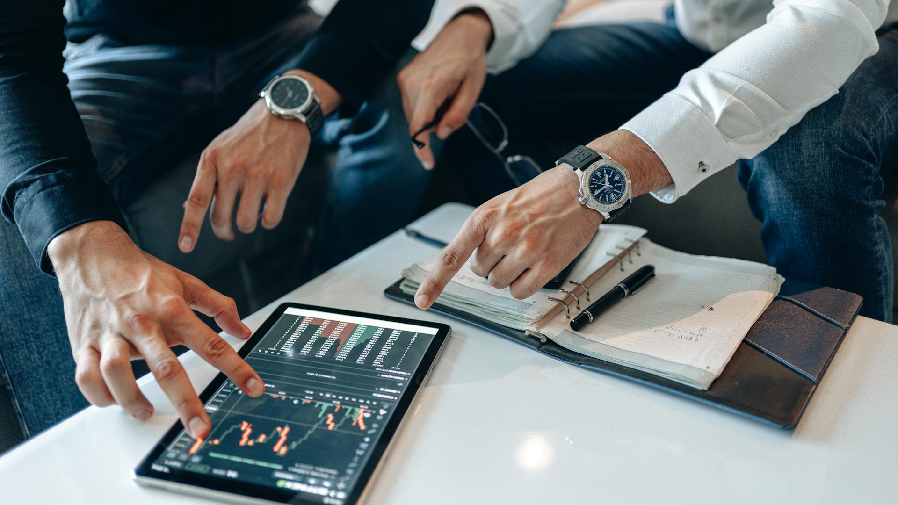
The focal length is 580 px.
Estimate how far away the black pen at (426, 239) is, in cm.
98.6
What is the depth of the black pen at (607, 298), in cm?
72.2
